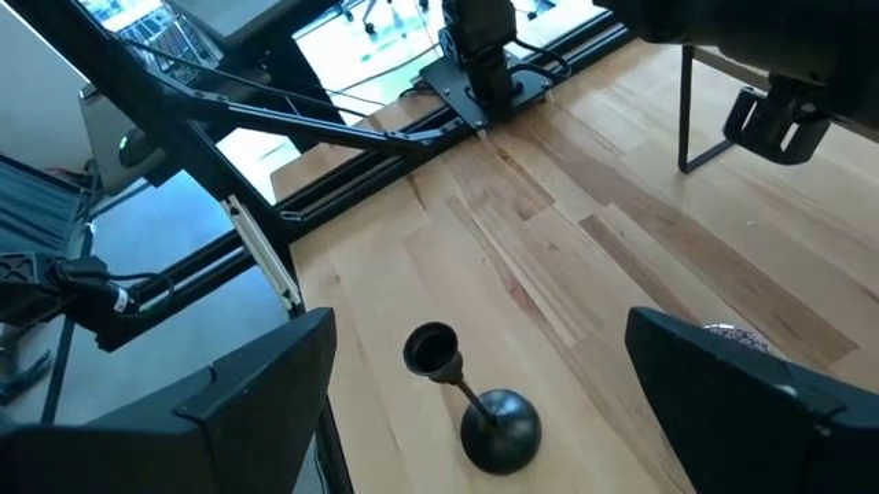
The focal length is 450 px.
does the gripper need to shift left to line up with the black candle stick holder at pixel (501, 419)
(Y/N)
N
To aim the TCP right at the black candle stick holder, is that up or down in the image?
down
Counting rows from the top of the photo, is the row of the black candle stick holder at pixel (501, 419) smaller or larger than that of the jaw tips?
larger
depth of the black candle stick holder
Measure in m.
0.362
